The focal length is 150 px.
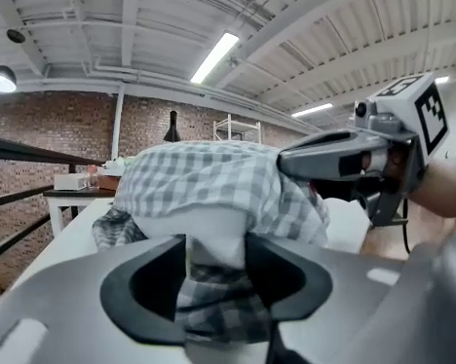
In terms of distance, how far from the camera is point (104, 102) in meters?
2.00

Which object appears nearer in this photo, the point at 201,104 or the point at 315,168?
the point at 315,168

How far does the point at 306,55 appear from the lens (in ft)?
6.77

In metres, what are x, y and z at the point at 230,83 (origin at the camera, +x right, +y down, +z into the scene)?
(0.103, -2.382, 3.099)

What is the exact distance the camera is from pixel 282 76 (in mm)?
2806

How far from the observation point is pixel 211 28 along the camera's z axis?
1.48m

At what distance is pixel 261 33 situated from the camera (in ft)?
5.07

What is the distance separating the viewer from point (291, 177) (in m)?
0.13

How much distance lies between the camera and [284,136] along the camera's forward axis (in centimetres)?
486.5

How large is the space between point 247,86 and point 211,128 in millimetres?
1449

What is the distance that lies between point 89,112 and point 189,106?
2.12 m

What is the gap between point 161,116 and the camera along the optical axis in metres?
2.67

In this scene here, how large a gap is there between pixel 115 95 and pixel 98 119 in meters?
0.59

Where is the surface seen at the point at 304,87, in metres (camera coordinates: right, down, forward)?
(1.789, -2.084, 2.769)

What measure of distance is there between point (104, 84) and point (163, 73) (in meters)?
1.24

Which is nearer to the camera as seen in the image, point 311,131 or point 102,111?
point 102,111
